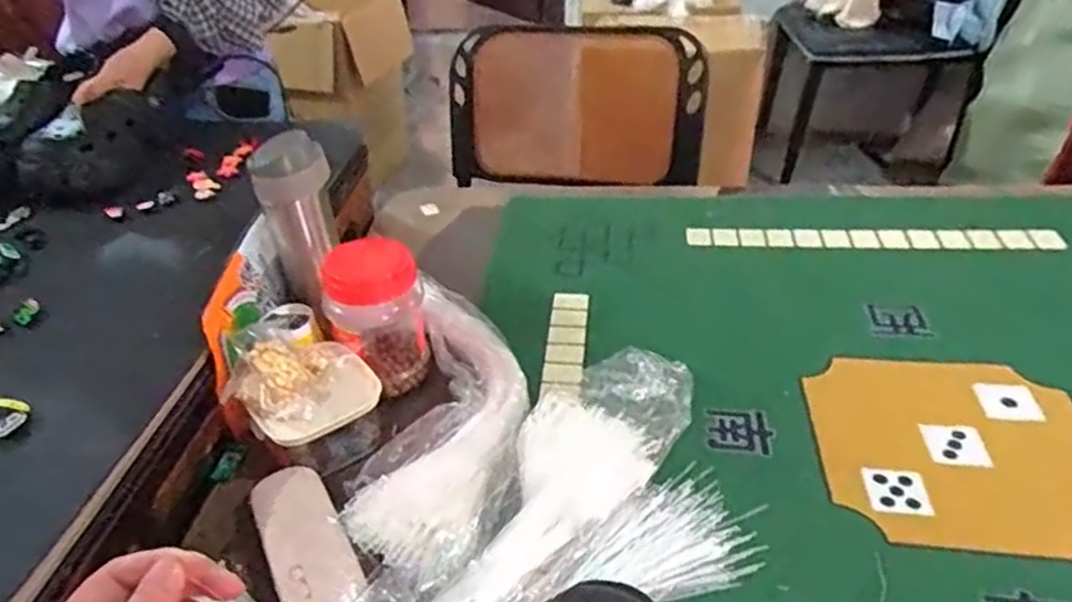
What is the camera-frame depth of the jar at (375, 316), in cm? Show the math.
Opposite edges: (365, 236), (390, 397)
Actual size across the view ≈ 15.8 cm
Size in the image = √((390 - 365)² + (397 - 236)²) = 163 px
Focal length ≈ 750 px
Distance = focal length × actual size / size in the image = 750 × 15.8 / 163 = 72.7 cm
